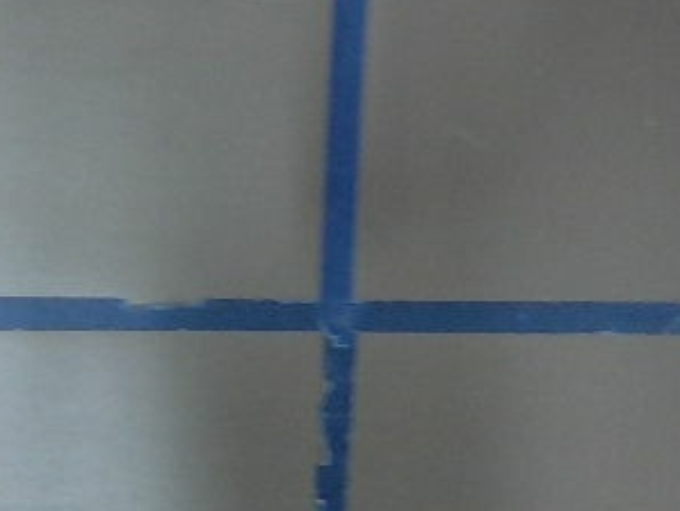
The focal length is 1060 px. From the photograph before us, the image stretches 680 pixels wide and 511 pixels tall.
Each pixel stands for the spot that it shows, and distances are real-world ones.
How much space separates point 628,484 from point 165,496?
5.66 inches

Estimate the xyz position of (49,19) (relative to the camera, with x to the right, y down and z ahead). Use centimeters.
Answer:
(-8.3, -6.8, 29.8)

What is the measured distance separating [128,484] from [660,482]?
6.49 inches

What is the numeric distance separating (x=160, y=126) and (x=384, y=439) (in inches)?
4.61

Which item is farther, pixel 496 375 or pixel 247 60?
pixel 496 375

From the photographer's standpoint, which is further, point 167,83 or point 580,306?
point 580,306

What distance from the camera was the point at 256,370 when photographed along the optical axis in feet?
1.06

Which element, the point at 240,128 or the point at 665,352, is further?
the point at 665,352

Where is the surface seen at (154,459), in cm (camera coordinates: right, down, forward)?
(-5.7, 6.2, 32.5)

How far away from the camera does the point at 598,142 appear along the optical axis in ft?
1.04

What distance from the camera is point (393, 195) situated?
0.32 m

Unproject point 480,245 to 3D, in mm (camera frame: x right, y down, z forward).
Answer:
(42, -3, 320)

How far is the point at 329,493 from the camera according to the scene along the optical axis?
33.1 centimetres

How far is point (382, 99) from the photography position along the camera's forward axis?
1.014ft

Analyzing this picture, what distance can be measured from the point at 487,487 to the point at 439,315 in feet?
0.19

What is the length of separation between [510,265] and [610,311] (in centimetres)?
3.4

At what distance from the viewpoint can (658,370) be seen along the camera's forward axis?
0.33 metres

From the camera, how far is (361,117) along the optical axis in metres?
0.31

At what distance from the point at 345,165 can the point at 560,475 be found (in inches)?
4.65

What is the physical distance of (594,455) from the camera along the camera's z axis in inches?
13.19

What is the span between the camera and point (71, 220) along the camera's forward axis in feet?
1.02
